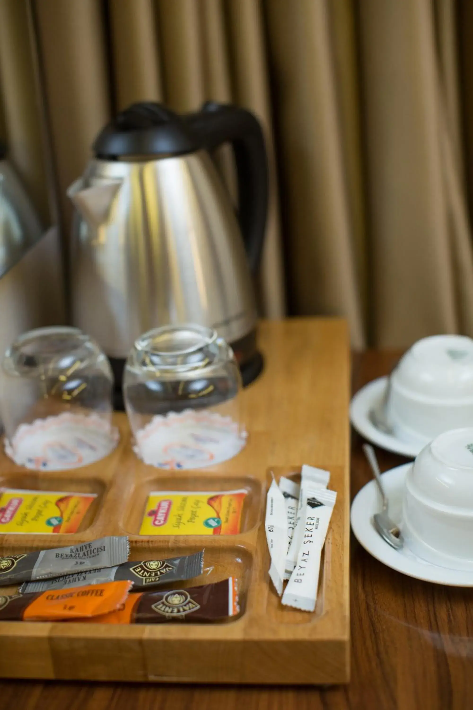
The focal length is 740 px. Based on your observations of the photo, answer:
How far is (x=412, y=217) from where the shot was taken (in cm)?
95

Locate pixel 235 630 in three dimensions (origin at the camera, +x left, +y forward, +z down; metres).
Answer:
(0.00, 0.48, 0.18)

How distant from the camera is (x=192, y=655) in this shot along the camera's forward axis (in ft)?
1.58

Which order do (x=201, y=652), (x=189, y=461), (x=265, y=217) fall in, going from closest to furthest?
1. (x=201, y=652)
2. (x=189, y=461)
3. (x=265, y=217)

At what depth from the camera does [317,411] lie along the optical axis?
30.0 inches

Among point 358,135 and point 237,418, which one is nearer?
point 237,418

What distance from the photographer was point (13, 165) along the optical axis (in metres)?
0.85

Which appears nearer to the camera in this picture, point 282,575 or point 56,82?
point 282,575

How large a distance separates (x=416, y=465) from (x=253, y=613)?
0.18 metres

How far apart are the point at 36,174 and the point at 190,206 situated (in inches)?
10.5

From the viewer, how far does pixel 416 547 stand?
572 mm

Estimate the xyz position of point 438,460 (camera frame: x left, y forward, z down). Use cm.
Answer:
(-15, 57, 8)

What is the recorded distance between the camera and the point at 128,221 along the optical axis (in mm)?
731

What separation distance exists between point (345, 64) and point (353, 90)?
34 millimetres

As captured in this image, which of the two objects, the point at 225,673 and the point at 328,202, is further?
the point at 328,202

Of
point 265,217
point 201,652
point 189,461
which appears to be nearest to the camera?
point 201,652

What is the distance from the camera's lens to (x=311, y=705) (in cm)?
47

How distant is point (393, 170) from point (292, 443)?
0.42 meters

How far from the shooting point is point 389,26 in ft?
2.90

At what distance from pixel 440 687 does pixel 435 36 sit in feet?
2.47

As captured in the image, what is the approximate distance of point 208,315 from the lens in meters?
0.76

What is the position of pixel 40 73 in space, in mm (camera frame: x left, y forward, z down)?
(246, 931, -353)

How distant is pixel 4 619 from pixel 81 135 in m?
0.63
